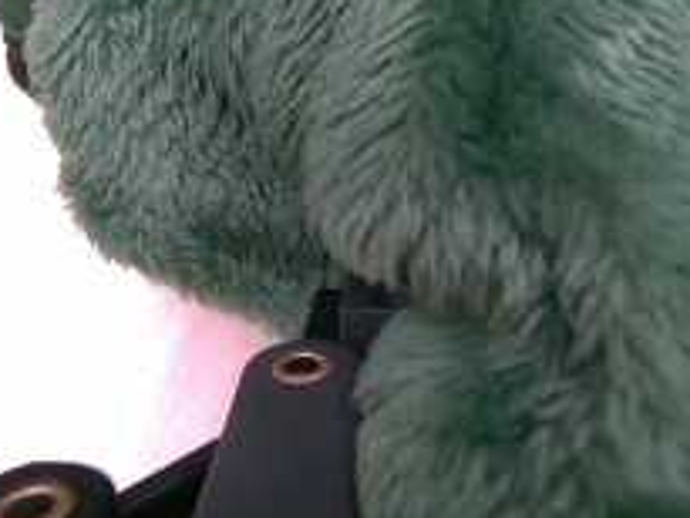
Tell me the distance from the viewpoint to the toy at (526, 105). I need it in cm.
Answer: The camera is 6.8 cm from the toy at (526, 105).
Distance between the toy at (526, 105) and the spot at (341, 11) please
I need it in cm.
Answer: Best guess: 2.3 cm.
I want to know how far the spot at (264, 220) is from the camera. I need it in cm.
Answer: Close to 9.7 cm.
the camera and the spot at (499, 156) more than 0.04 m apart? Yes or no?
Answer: yes
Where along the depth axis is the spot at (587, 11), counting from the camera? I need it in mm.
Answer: Around 67 mm.
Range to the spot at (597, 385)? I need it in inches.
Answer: Somewhere near 2.4 in.
